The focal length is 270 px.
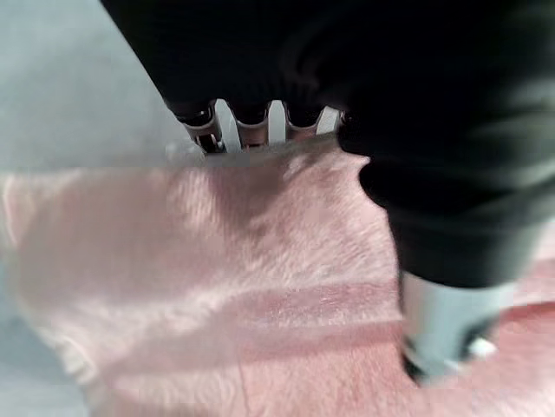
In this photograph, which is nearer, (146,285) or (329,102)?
(329,102)

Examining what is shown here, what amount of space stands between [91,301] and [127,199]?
0.067 metres

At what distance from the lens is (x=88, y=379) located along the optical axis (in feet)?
0.605

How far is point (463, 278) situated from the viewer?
0.243 feet

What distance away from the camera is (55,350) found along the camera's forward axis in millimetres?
203

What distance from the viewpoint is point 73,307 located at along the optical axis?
17.2cm

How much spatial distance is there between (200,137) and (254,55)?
2.71 inches

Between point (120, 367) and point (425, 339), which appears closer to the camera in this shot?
point (425, 339)

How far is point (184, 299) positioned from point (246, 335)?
45 millimetres

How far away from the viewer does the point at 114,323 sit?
0.567 feet

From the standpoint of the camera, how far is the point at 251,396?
17.2cm

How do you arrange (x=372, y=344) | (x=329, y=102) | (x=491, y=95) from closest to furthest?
(x=491, y=95) → (x=329, y=102) → (x=372, y=344)

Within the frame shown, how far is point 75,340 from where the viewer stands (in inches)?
6.94

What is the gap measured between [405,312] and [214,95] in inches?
3.95

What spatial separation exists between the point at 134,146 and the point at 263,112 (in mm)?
111

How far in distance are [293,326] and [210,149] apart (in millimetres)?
115

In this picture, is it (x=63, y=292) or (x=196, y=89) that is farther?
(x=63, y=292)

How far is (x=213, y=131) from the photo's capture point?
0.422ft

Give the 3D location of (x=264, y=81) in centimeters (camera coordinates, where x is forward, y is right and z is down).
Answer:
(7.9, -0.5, -4.2)

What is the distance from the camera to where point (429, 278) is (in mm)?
80

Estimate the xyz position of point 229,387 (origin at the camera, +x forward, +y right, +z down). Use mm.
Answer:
(172, -34, 103)

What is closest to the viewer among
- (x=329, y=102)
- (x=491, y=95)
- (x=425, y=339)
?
(x=491, y=95)

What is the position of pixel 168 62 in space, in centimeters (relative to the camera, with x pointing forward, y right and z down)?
(7.7, -3.2, -4.6)
